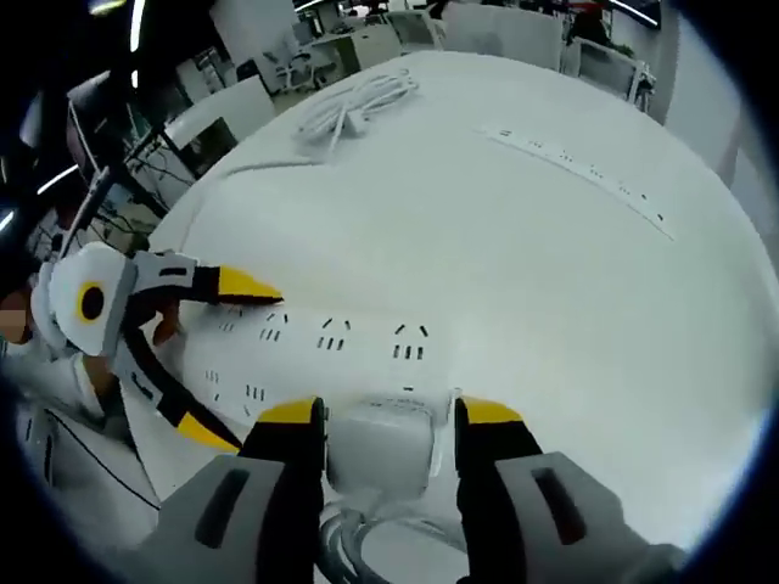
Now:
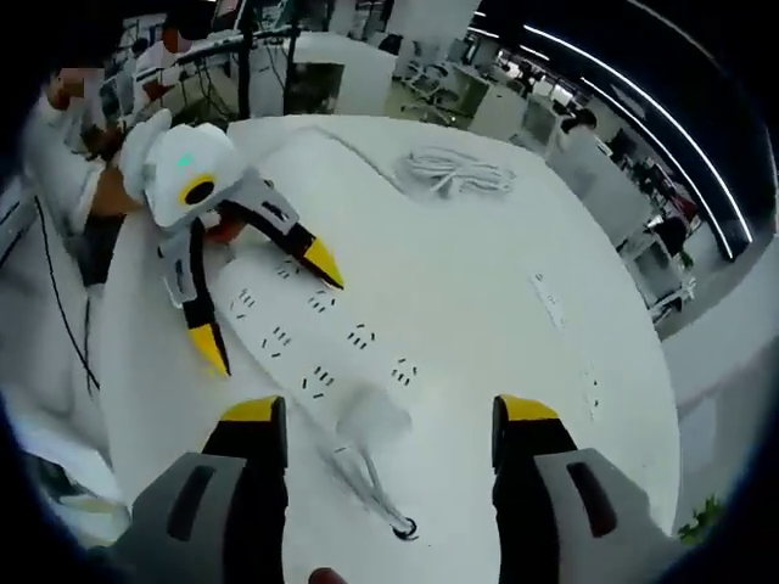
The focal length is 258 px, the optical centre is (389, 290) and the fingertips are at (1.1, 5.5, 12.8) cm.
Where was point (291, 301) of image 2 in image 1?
[246, 347]
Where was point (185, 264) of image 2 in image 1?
[139, 374]
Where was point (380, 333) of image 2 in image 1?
[354, 316]
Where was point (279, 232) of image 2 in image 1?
[188, 289]
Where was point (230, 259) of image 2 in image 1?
[184, 348]
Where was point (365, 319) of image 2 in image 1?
[330, 311]
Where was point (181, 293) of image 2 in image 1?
[152, 401]
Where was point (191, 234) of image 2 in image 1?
[128, 344]
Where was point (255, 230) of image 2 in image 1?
[188, 303]
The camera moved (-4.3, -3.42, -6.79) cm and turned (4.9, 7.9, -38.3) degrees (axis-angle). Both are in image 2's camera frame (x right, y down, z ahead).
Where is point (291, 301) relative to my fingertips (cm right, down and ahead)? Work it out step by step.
Same point in image 1: (246, 347)
Lens distortion: too large to triangulate
Depth ≈ 20.8 cm
Right of the camera ≈ -8.3 cm
Down from the camera ≈ 0.9 cm
From the fingertips = (right, down, depth) - fingertips = (-8.3, 0.9, 20.8) - (1.1, 5.5, 12.8) = (-9.4, -4.6, 8.0) cm
Between the fingers? no
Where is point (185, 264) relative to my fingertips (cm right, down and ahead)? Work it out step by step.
Same point in image 1: (139, 374)
Lens distortion: too large to triangulate
Depth ≈ 15.7 cm
Right of the camera ≈ -16.2 cm
Down from the camera ≈ -2.1 cm
From the fingertips = (right, down, depth) - fingertips = (-16.2, -2.1, 15.7) - (1.1, 5.5, 12.8) = (-17.3, -7.6, 2.9) cm
Between the fingers? no
